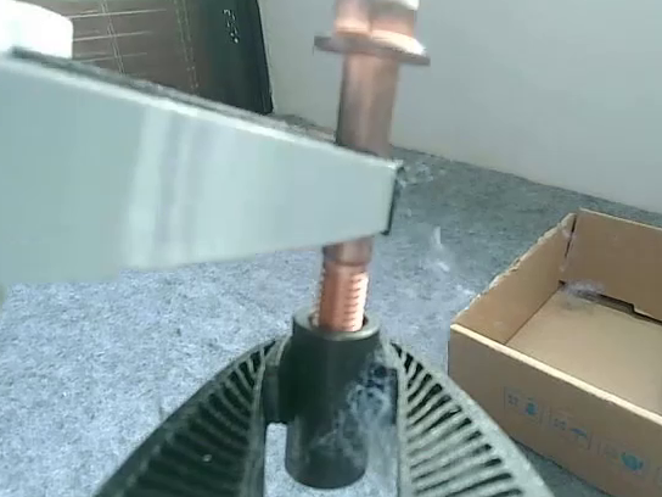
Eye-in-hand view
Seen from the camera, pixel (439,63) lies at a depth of 546mm.
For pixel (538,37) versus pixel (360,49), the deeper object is pixel (538,37).
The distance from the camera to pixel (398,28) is 96mm.
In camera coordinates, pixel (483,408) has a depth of 266mm.
